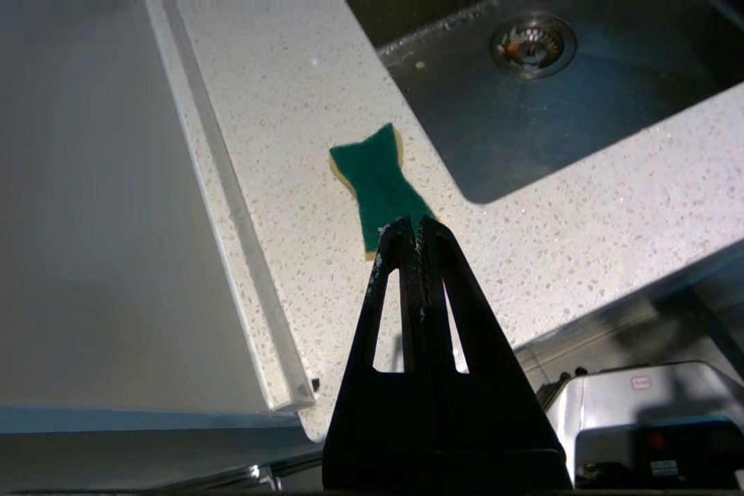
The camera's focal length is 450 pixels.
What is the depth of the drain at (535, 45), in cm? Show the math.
Actual size ≈ 11.7 cm
Opposite edges: (494, 60), (573, 33)
Apparent size = √((573 - 494)² + (60 - 33)²) = 83 px
Distance from the camera = focal length × actual size / apparent size = 450 × 11.7 / 83 = 63.4 cm
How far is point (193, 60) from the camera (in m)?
0.42
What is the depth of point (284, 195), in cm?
36.0
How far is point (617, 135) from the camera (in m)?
0.57
